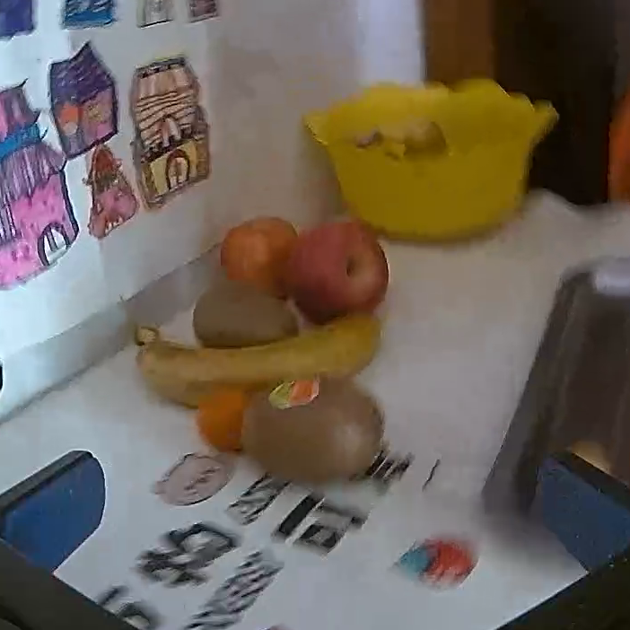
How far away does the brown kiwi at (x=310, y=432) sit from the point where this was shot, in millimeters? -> 292 millimeters, roughly.
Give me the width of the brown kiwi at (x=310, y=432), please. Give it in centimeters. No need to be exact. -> Somewhere near 6 centimeters.
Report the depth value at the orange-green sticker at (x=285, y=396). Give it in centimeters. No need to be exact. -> I'd estimate 30 centimeters.
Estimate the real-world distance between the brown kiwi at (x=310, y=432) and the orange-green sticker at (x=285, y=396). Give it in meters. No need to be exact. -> About 0.02 meters.
